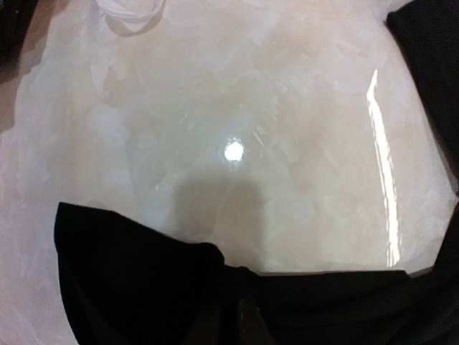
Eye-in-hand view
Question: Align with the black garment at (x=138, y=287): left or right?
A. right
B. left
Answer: B.

